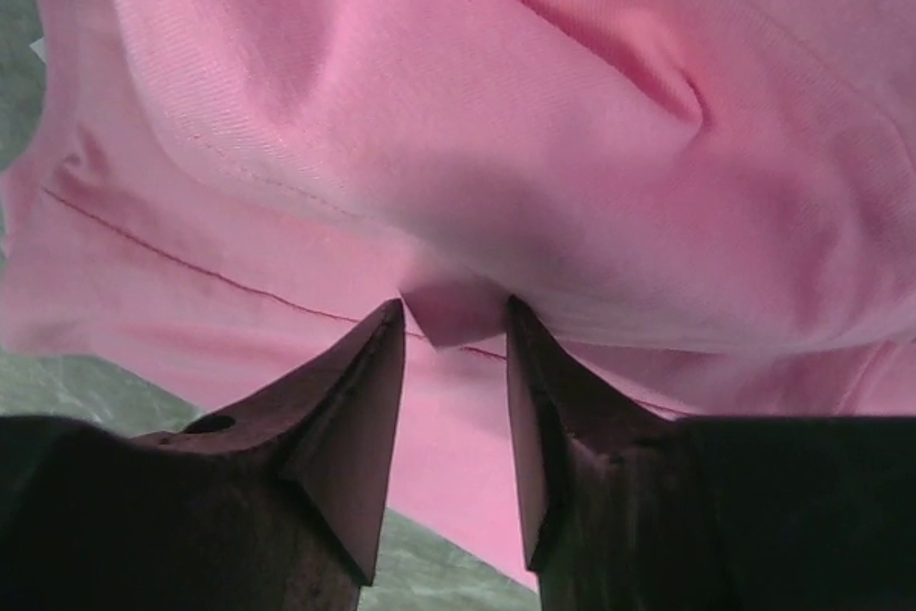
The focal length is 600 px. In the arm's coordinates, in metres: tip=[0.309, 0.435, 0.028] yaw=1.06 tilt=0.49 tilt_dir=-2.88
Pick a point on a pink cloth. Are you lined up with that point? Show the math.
Pink cloth: pixel (640, 106)
Going straight down, the gripper lands at: (461, 304)
Gap right in the image ≈ 0.039 m
Gap up in the image ≈ 0.062 m
Image right, in the arm's axes = (cos(yaw), sin(yaw)) = (cos(1.06), sin(1.06)) = (0.489, 0.872)
Image up, in the arm's axes = (-sin(yaw), cos(yaw)) = (-0.872, 0.489)
Move = gap right * image right + gap up * image up = 0.039 * (0.489, 0.872) + 0.062 * (-0.872, 0.489) = (-0.035, 0.064) m
Target = tip + move = (0.309, 0.435) + (-0.035, 0.064) = (0.274, 0.499) m
Length of the move = sqrt((-0.035)^2 + 0.064^2) = 0.073 m
Lined up (within 0.02 m)? 0.073 >= 0.02, so no
